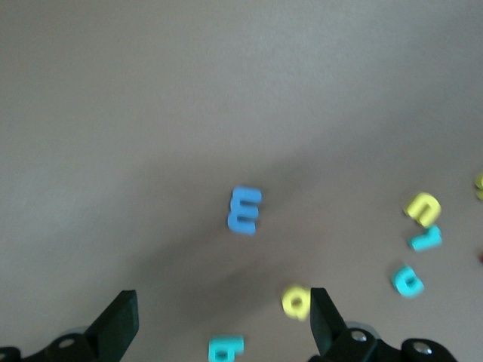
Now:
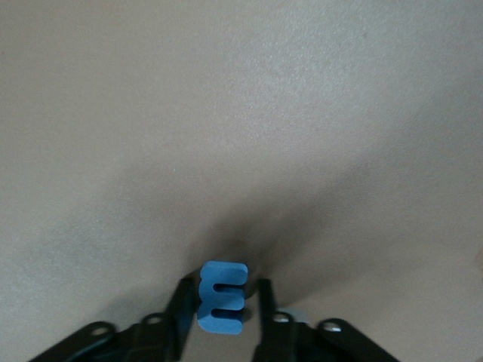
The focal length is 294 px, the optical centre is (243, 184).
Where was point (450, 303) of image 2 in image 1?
[381, 227]
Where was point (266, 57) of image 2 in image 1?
[285, 63]
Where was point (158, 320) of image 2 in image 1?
on the gripper
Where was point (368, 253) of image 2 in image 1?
[335, 192]
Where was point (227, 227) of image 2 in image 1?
[250, 168]
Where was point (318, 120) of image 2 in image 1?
[313, 106]
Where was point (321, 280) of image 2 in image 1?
[305, 206]
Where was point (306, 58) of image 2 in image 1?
[310, 66]
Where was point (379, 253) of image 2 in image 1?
[342, 192]
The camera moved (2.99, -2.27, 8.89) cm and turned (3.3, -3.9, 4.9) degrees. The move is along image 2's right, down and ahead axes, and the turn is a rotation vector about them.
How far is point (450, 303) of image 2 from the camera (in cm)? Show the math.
Same point in image 1: (381, 227)
Lens distortion: small
Corrected for the turn = (381, 227) rotated by (-3.3, 3.9, -4.9) degrees = (412, 233)
Disparity in y = 233 − 303 = -70 px
Pixels from centre = 233 − 184 = 49 px
Depth = (focal length × move down − pixels from centre × move ahead) ÷ disparity = (294 × (-2.27) − 49 × 8.89) ÷ (-70) = (-667.38 − 435.61) ÷ (-70) = -1102.99 ÷ (-70) = 15.8 cm
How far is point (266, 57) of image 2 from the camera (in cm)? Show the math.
Same point in image 1: (285, 63)
Lens distortion: small
Corrected for the turn = (285, 63) rotated by (-3.3, 3.9, -4.9) degrees = (295, 77)
Disparity in x = 295 − 266 = 29 px
Pixels from centre = 295 − 243 = 52 px
Depth = (focal length × move right − pixels from centre × move ahead) ÷ disparity = (294 × 2.99 − 52 × 8.89) ÷ 29 = (879.06 − 462.28) ÷ 29 = 416.78 ÷ 29 = 14.4 cm
